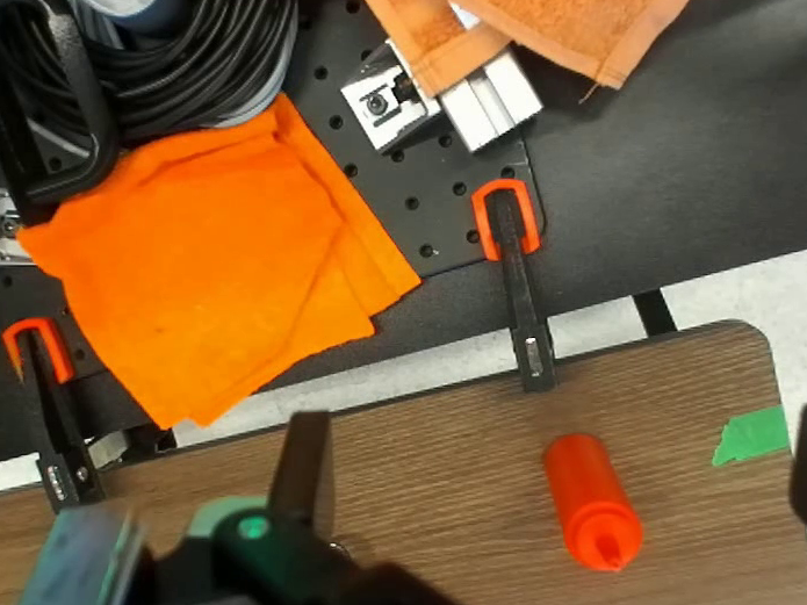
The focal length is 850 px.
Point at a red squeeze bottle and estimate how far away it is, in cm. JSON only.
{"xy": [597, 517], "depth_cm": 38.1}
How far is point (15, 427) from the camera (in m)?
0.50
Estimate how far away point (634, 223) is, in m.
0.44
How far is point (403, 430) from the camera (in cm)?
47.8
